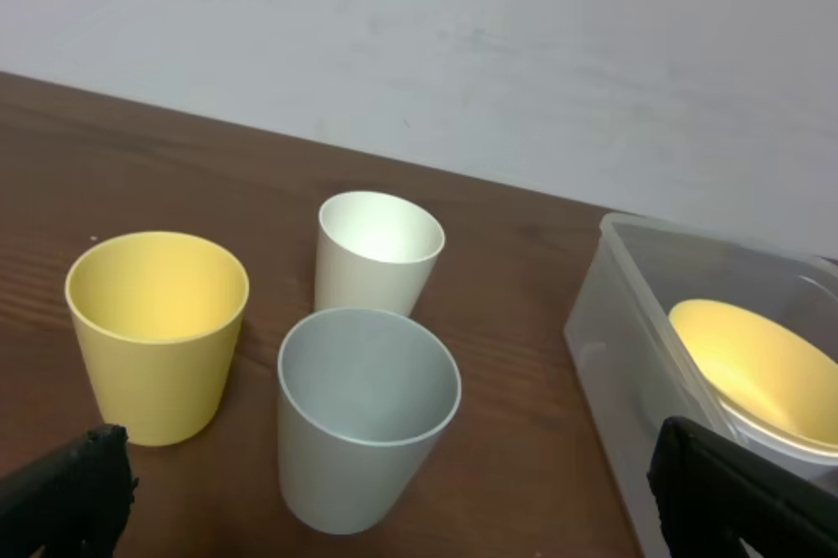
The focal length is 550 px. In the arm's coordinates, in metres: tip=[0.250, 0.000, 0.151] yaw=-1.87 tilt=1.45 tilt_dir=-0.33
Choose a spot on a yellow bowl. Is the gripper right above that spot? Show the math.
Yellow bowl: pixel (783, 384)
Where the gripper would land: below the picture
Offset right in the picture ≈ 0.298 m
Offset up in the picture ≈ 0.189 m
Picture right, in the arm's axes = (cos(yaw), sin(yaw)) = (cos(-1.87), sin(-1.87)) = (-0.295, -0.956)
Picture up, in the arm's axes = (-sin(yaw), cos(yaw)) = (0.956, -0.295)
Move = offset right × picture right + offset up × picture up = 0.298 × (-0.295, -0.956) + 0.189 × (0.956, -0.295) = (0.093, -0.341) m
New position = tip + move = (0.250, 0.000) + (0.093, -0.341) = (0.343, -0.341) m
Distance to move = √(0.093² + (-0.341)²) = 0.353 m
Lined up (within 0.02 m)? 0.353 ≥ 0.02, so no
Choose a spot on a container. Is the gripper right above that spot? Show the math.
Container: pixel (663, 264)
Where the gripper would land: below the picture
Offset right in the picture ≈ 0.222 m
Offset up in the picture ≈ 0.254 m
Picture right, in the arm's axes = (cos(yaw), sin(yaw)) = (cos(-1.87), sin(-1.87)) = (-0.295, -0.956)
Picture up, in the arm's axes = (-sin(yaw), cos(yaw)) = (0.956, -0.295)
Move = offset right × picture right + offset up × picture up = 0.222 × (-0.295, -0.956) + 0.254 × (0.956, -0.295) = (0.177, -0.287) m
New position = tip + move = (0.250, 0.000) + (0.177, -0.287) = (0.427, -0.287) m
Distance to move = √(0.177² + (-0.287)²) = 0.337 m
Lined up (within 0.02 m)? 0.337 ≥ 0.02, so no
